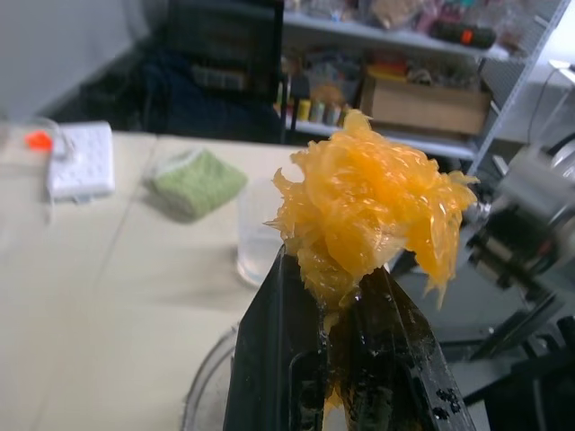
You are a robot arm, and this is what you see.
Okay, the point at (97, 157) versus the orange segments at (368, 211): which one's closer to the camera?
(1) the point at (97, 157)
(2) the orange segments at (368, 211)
(2) the orange segments at (368, 211)
